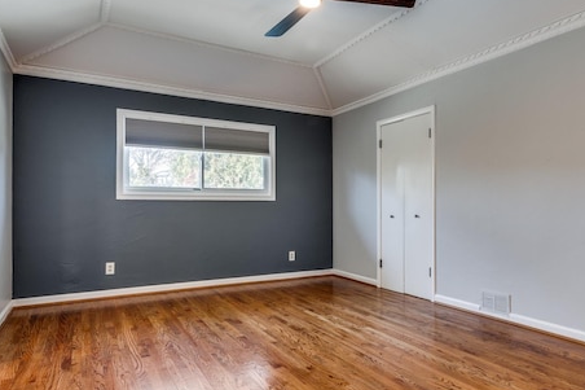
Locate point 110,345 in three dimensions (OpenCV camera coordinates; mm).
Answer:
(-1290, 1079, 2840)

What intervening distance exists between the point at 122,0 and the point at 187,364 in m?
2.90

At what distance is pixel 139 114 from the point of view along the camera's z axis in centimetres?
446

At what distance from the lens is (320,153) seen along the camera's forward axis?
5.48 meters

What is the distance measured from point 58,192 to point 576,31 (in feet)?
15.8

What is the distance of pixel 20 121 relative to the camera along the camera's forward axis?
13.1ft

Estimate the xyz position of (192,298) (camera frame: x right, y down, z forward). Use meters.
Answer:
(-1.06, 1.11, 4.19)

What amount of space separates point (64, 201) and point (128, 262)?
2.91 feet

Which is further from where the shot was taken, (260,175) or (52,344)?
(260,175)

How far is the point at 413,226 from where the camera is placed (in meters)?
4.12

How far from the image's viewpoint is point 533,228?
296 cm

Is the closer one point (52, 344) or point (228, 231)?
point (52, 344)

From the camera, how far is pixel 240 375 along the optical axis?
7.47ft

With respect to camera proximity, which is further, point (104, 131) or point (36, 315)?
point (104, 131)

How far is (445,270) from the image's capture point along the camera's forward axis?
3.70 metres

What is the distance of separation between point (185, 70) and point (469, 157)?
3140 millimetres

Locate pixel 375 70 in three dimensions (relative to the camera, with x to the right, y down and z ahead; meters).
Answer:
(0.95, -1.38, 4.28)

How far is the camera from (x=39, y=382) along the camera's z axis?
2254 millimetres

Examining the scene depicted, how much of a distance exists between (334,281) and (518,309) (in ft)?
7.85

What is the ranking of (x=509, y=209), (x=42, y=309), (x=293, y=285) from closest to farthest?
(x=509, y=209) < (x=42, y=309) < (x=293, y=285)

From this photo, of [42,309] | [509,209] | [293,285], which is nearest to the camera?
[509,209]

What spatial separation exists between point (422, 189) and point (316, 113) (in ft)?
6.86

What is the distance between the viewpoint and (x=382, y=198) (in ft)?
15.1
